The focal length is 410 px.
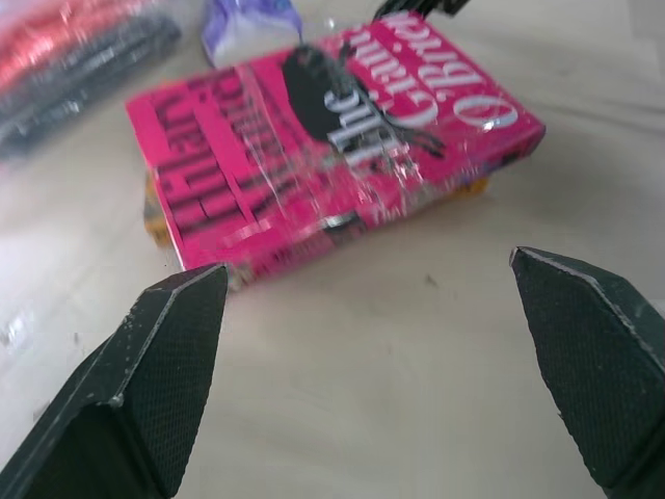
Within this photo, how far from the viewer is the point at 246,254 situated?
0.166m

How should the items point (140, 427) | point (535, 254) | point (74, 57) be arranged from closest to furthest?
point (140, 427) < point (535, 254) < point (74, 57)

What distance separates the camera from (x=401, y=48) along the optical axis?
240 mm

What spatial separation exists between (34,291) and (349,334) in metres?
0.148

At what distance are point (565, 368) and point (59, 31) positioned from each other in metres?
0.334

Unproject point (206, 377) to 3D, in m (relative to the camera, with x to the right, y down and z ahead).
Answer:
(-0.026, 0.026, 0.084)

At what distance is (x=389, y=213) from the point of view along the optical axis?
7.39 inches

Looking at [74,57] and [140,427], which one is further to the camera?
[74,57]

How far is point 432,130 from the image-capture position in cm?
20.2

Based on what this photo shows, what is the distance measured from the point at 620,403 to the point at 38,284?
0.224 meters

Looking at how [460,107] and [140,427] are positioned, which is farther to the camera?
[460,107]

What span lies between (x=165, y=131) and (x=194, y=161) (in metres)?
0.028

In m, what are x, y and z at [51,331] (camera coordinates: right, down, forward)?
(-0.124, 0.035, 0.177)

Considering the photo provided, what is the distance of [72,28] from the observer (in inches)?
10.58

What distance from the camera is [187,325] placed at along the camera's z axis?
7.4 centimetres

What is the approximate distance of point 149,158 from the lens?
0.193 metres

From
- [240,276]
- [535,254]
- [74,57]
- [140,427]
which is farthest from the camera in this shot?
[74,57]

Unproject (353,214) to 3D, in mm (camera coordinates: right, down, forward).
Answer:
(8, -16, 176)

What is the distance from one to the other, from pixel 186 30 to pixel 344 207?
0.258 m

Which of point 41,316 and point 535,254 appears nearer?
point 535,254

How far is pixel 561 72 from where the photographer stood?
0.312 m

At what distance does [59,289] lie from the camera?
18.9 cm

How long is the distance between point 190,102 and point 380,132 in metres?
0.101
